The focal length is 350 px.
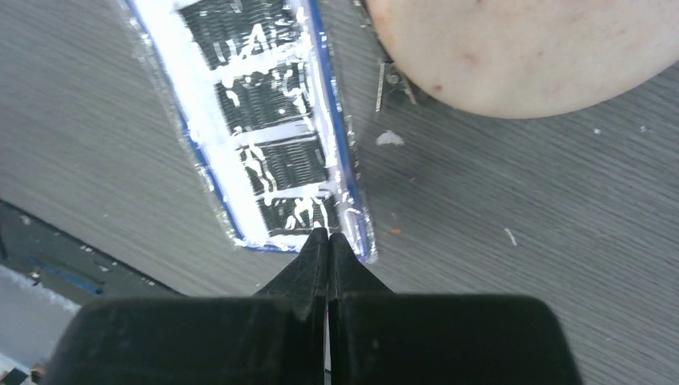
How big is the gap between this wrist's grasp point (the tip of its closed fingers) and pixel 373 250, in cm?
3.3

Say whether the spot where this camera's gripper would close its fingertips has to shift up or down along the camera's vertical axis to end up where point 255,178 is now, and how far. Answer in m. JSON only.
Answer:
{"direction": "up", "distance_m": 0.027}

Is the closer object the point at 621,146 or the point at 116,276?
the point at 621,146

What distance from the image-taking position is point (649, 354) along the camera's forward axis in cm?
15.4

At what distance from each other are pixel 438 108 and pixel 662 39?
5.8cm

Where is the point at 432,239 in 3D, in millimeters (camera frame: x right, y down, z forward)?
(44, 19, 157)

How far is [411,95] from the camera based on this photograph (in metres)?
0.117

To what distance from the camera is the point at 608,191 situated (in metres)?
0.120

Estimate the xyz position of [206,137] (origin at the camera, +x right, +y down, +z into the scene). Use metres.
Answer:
(-0.060, -0.028, 0.161)

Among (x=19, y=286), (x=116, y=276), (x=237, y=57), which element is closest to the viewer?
(x=237, y=57)

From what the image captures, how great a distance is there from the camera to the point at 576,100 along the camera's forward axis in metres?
0.096

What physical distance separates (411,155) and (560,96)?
0.053 m

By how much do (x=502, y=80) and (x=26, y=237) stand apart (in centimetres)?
36.9

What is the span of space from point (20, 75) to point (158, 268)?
5.54 inches

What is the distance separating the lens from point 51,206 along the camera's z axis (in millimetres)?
250

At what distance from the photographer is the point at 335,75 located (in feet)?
0.414

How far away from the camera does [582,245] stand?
0.135 m

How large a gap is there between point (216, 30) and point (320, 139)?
0.056m

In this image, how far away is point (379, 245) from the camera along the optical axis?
0.169 meters

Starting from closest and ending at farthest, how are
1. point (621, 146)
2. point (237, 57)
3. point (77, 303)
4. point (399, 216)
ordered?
point (621, 146), point (237, 57), point (399, 216), point (77, 303)

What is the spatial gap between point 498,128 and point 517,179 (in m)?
0.022

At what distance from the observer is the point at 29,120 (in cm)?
20.1

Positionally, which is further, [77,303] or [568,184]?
[77,303]

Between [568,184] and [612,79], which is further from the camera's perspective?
[568,184]

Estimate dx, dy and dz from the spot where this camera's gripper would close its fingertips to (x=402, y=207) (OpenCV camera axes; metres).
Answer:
(0.032, -0.013, 0.002)

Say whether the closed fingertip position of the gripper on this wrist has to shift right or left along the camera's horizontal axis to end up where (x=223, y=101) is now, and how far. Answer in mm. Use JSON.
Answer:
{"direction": "left", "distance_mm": 44}

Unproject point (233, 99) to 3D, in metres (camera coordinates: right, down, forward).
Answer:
(-0.042, -0.041, 0.144)
